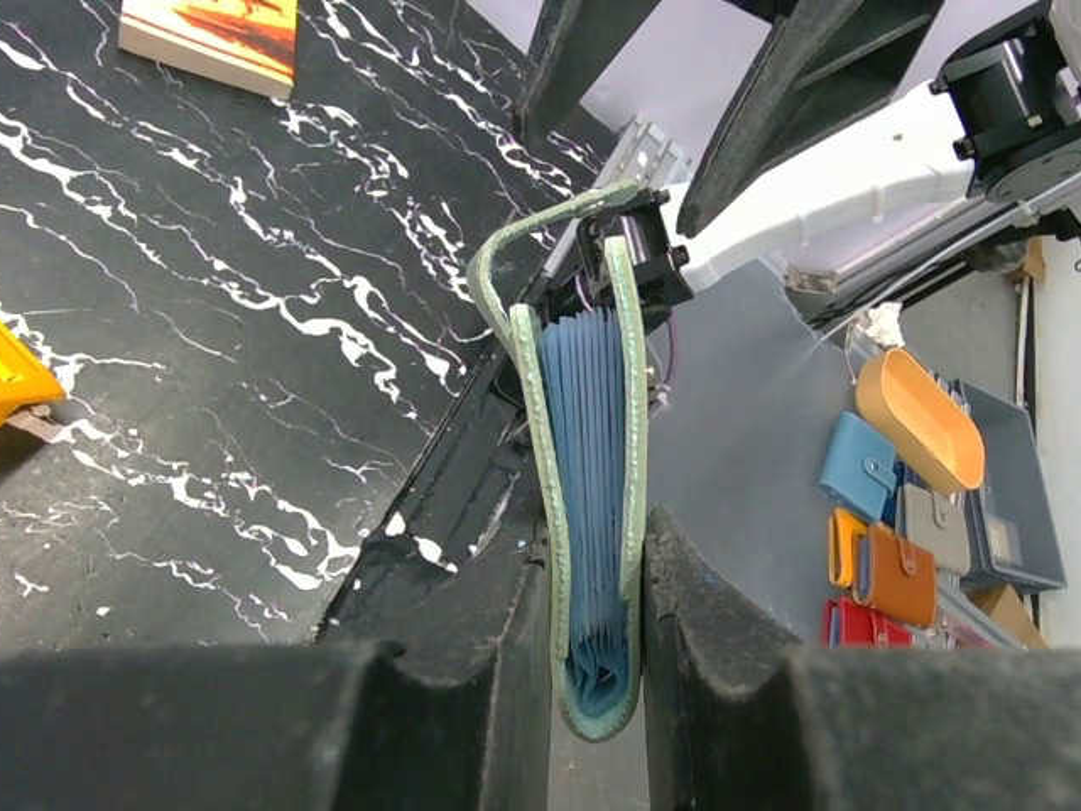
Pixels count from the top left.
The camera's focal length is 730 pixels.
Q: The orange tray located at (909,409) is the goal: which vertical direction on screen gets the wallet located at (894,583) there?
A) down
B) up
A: B
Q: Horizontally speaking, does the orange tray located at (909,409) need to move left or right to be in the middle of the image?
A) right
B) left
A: B
